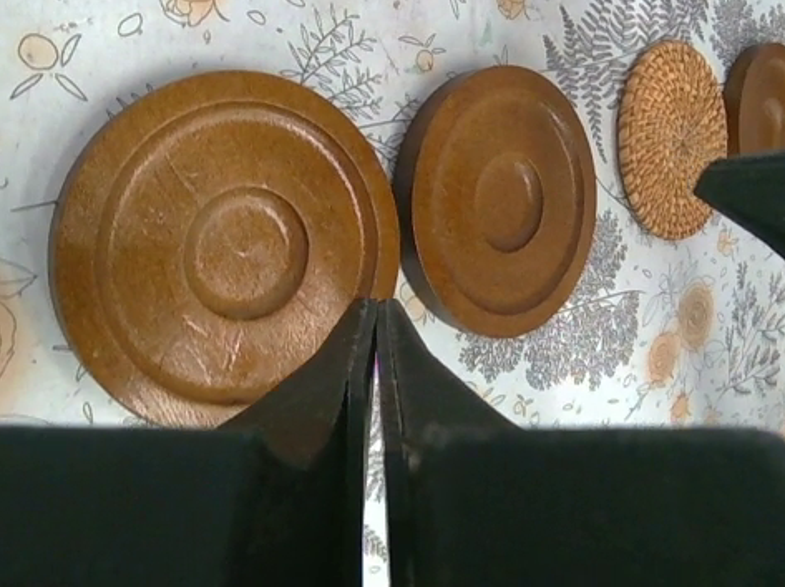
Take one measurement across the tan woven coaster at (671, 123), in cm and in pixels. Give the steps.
Real size ≈ 10.4 cm
Opposite edges: (672, 42), (672, 239)
Size in the image = 239 - 42 = 197 px
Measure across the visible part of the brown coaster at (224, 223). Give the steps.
Real size ≈ 10.5 cm
Opposite edges: (73, 346), (355, 127)
Size in the image = √((355 - 73)² + (346 - 127)²) = 357 px
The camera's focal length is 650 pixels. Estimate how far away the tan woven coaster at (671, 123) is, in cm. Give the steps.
Depth = focal length · real size / size in the image = 650 · 10.4 / 197 = 34.3 cm
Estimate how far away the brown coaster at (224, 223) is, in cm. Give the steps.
Depth = focal length · real size / size in the image = 650 · 10.5 / 357 = 19.1 cm
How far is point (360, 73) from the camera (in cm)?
22.6
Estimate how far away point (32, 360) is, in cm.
16.7
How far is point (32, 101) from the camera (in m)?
0.165
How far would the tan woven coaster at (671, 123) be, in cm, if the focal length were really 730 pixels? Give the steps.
Depth = focal length · real size / size in the image = 730 · 10.4 / 197 = 38.5 cm
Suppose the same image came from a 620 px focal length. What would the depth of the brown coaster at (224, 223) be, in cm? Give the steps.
Depth = focal length · real size / size in the image = 620 · 10.5 / 357 = 18.2 cm
